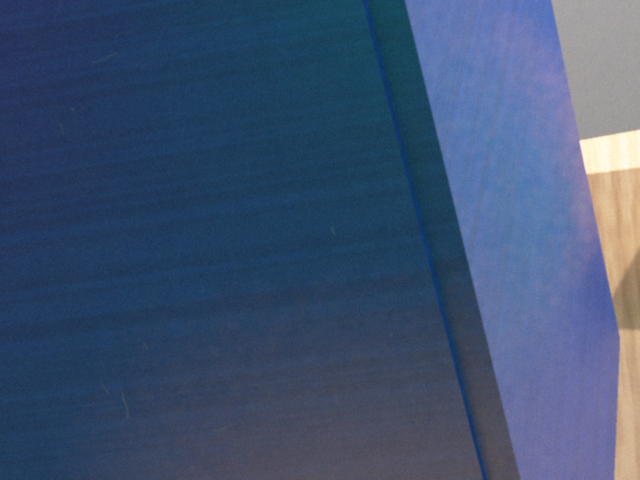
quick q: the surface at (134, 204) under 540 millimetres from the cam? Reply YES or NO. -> YES
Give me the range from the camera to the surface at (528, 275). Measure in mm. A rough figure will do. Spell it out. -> four hundred sixty-nine millimetres
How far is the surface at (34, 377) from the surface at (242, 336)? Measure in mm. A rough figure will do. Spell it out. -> forty-nine millimetres
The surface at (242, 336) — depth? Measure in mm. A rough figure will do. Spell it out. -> four hundred seven millimetres
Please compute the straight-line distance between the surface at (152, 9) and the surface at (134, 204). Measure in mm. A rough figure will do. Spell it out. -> forty-four millimetres
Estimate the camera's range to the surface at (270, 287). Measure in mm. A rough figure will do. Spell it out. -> four hundred millimetres
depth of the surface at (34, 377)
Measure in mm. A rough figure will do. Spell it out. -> four hundred twenty-one millimetres
